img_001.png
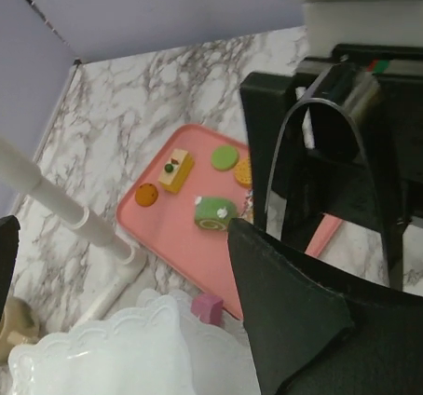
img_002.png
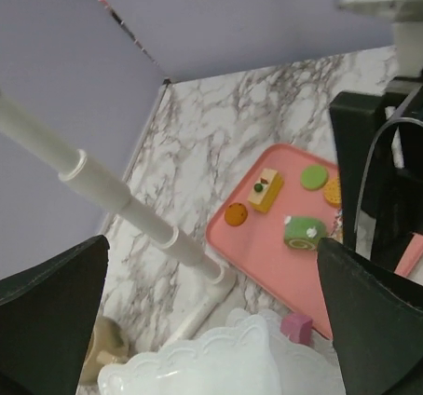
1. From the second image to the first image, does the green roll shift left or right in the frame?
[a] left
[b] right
a
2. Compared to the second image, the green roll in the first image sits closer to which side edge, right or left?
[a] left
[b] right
a
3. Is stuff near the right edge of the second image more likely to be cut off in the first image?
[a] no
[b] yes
a
